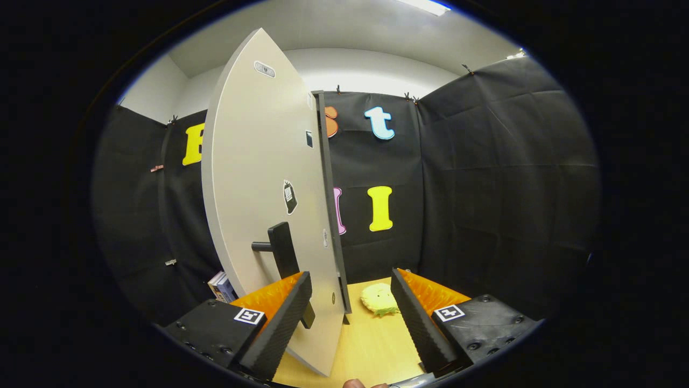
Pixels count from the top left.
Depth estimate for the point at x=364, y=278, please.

I'd estimate 1.086 m.

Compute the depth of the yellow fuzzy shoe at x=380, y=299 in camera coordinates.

The yellow fuzzy shoe at x=380, y=299 sits about 0.606 m away.

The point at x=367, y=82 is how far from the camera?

It's roughly 1.000 m from the lens.

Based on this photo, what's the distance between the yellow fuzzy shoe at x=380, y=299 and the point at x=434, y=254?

About 0.620 m, straight-line.

